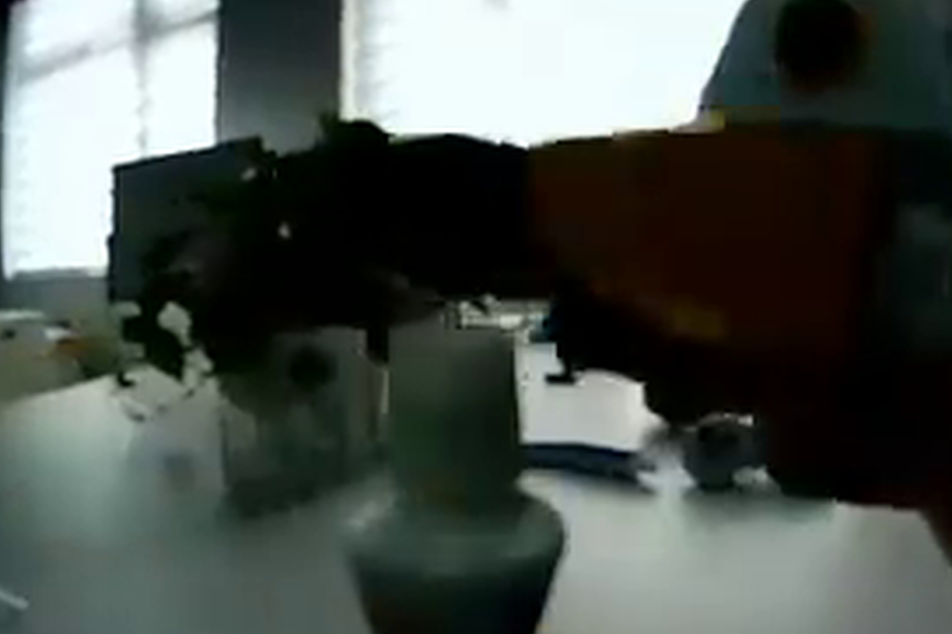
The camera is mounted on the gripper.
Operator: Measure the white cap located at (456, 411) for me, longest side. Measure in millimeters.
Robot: approx. 19mm
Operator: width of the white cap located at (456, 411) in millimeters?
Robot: approx. 14mm
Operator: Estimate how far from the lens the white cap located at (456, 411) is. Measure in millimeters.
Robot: approx. 78mm
